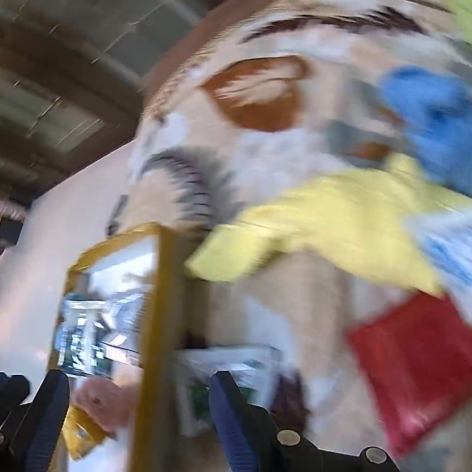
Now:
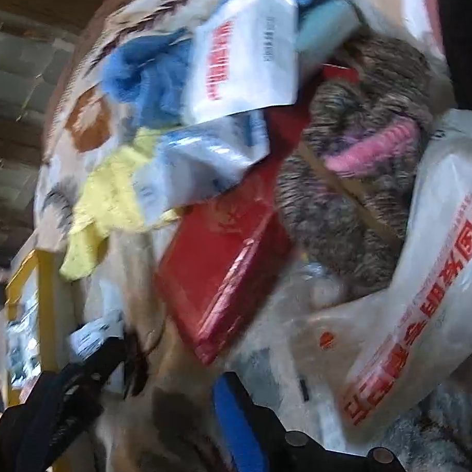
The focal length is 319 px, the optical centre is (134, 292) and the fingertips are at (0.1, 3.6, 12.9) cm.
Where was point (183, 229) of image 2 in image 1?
[422, 303]
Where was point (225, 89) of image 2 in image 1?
out of view
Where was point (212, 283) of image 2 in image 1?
[448, 382]
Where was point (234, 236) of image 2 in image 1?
out of view
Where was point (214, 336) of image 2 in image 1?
[424, 431]
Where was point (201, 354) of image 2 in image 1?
[402, 444]
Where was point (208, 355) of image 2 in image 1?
[408, 447]
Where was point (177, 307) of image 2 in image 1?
[389, 385]
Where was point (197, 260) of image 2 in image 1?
[436, 348]
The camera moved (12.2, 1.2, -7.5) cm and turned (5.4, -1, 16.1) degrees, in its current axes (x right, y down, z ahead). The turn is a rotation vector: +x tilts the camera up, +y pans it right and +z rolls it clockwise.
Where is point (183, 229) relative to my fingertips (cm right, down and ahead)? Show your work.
Same point in image 1: (422, 303)
Lens distortion: too large to triangulate
Estimated depth ≈ 18.6 cm
Right of the camera = (x - centre x) × depth / focal length = (183 - 134) × 18.6 / 319 = 2.9 cm
Down from the camera = (y - centre y) × depth / focal length = (229 - 292) × 18.6 / 319 = -3.7 cm
From the fingertips = (right, down, depth) - fingertips = (2.9, -3.7, 18.6) - (0.1, 3.6, 12.9) = (2.8, -7.3, 5.7) cm
Between the fingers? no
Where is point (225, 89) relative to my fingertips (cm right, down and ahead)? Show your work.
Same point in image 1: out of view, so can't triangulate
Estimated depth ≈ 12.6 cm
Right of the camera ≈ 4.4 cm
Down from the camera ≈ -9.8 cm
From the fingertips = (right, down, depth) - fingertips = (4.4, -9.8, 12.6) - (0.1, 3.6, 12.9) = (4.3, -13.4, -0.3) cm
Between the fingers? no
